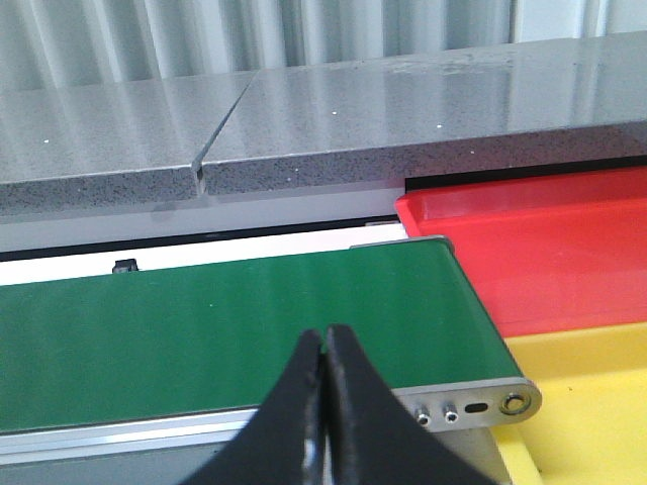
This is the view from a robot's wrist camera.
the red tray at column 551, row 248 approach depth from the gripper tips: 0.35 m
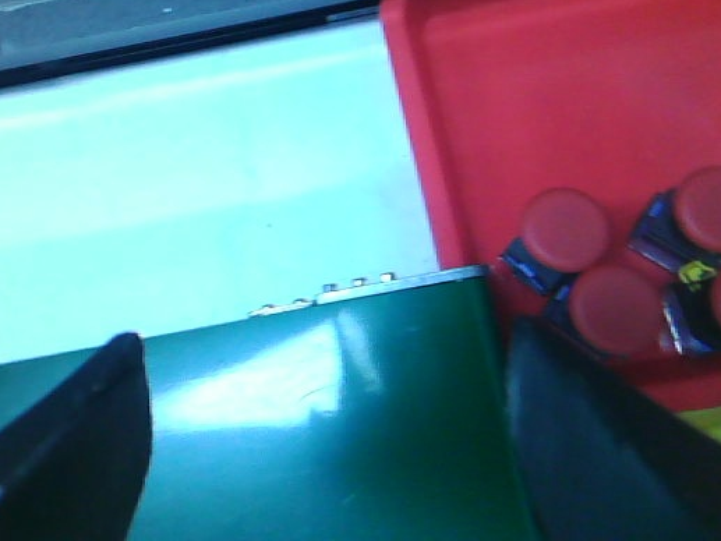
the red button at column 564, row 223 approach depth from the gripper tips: 0.18 m
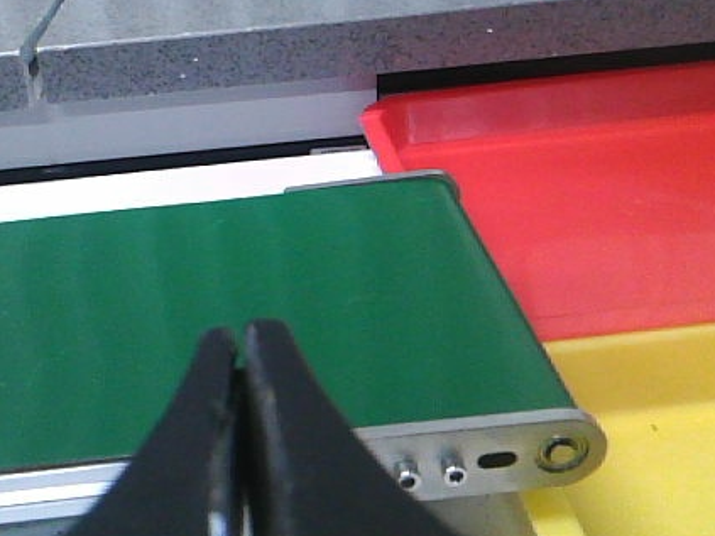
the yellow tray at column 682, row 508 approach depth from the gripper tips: 0.14 m
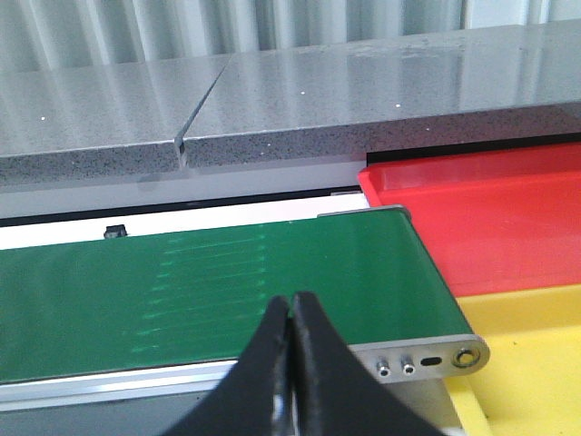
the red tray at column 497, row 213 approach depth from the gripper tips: 0.36 m
